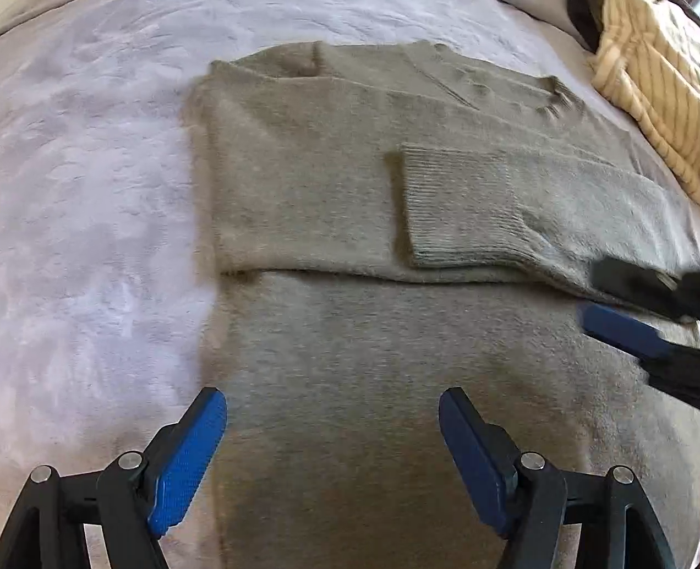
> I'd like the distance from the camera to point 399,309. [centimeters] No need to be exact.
17 cm
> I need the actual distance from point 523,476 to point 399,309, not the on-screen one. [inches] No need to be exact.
5 in
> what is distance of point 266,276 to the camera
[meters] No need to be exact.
0.17 m
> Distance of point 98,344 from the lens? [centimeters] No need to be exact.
15 cm
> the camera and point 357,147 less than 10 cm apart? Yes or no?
No
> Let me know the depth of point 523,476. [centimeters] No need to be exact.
6 cm
